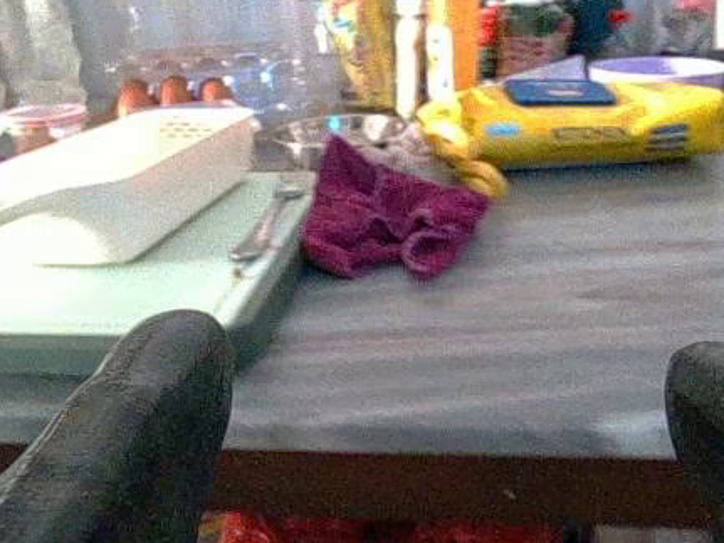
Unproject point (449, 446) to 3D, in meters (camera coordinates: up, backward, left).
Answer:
(-0.074, -0.281, -0.037)

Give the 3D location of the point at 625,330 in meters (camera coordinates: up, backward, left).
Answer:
(-0.030, -0.335, -0.134)

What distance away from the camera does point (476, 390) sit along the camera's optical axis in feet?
0.98

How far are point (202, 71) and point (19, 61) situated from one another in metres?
0.27

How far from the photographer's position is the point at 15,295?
376mm

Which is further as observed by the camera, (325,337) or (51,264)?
(51,264)

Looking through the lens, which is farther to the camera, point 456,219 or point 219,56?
point 219,56

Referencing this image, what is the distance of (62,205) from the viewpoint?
1.217 ft

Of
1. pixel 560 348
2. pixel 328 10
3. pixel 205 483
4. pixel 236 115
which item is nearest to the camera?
pixel 205 483

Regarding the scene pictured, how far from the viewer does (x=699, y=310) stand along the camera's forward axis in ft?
1.14

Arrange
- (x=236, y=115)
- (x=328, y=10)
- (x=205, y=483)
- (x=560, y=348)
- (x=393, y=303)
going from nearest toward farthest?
(x=205, y=483), (x=560, y=348), (x=393, y=303), (x=236, y=115), (x=328, y=10)

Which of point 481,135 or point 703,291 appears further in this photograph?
point 481,135

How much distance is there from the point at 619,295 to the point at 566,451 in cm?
12.8

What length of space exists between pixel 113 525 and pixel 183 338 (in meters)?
0.03

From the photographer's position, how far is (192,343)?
0.09 metres

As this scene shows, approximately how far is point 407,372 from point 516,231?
19.1 cm

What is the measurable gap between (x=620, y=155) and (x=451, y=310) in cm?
28.2

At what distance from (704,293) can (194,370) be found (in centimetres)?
34.9

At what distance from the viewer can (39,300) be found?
1.214 ft

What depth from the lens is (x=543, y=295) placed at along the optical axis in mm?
377

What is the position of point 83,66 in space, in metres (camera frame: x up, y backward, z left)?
(0.270, -0.943, 0.369)

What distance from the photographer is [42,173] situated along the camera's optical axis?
1.304 ft

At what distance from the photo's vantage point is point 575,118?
55.7 cm
